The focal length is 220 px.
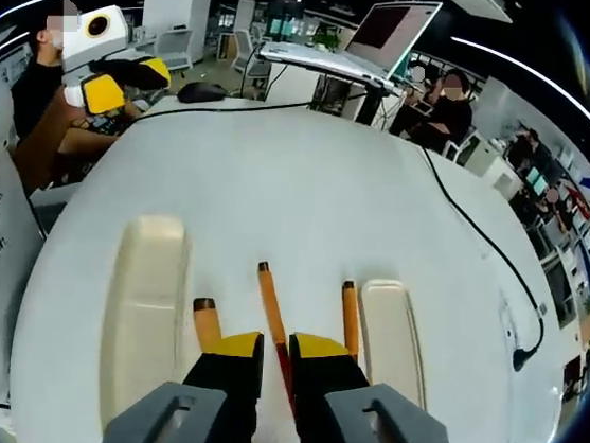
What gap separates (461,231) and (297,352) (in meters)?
0.346

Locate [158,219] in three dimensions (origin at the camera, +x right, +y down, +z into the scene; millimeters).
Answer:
(-108, -2, 155)

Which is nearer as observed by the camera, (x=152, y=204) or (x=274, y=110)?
(x=152, y=204)

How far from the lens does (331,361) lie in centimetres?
7.8

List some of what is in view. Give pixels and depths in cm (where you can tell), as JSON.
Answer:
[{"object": "orange-handled utensil", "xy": [270, 307], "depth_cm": 15.0}, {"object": "open laptop", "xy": [387, 32]}, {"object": "black cable", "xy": [471, 223]}, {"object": "white table", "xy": [291, 180], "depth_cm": 25.0}]

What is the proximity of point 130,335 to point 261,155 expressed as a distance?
0.786 feet

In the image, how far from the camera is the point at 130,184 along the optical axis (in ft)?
0.616

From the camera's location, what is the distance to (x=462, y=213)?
1.044 feet

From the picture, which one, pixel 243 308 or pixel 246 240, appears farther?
pixel 246 240

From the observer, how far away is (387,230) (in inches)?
9.38

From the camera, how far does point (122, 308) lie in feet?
0.373

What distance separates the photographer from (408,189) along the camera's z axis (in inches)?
12.62

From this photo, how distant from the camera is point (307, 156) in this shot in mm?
296

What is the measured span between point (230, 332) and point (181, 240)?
0.080 m

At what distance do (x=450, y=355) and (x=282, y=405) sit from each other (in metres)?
0.170

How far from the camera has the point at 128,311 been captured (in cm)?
11.5

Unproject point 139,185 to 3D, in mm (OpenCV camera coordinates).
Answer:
(-160, -39, 190)

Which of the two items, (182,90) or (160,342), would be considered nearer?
(160,342)
